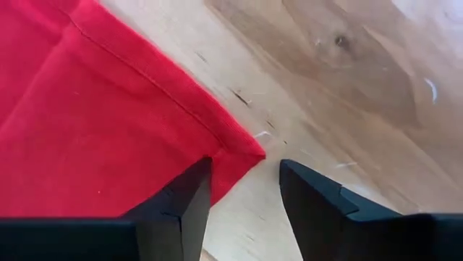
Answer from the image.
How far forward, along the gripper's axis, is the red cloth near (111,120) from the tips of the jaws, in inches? Roughly 0.5in.
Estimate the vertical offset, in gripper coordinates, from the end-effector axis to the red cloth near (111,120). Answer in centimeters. 2.0cm up.
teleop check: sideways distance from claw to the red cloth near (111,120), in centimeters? 6.8cm left.
